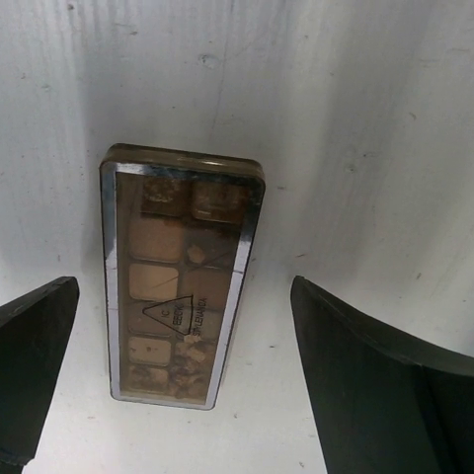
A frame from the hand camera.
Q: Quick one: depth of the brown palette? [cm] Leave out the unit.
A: 14.4
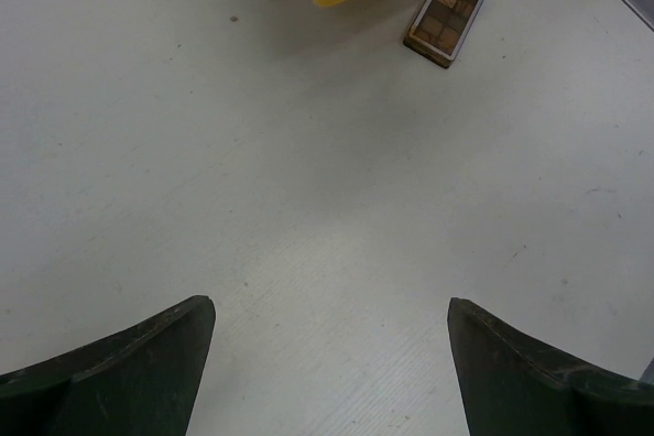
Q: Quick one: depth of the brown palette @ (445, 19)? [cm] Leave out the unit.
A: 42.4
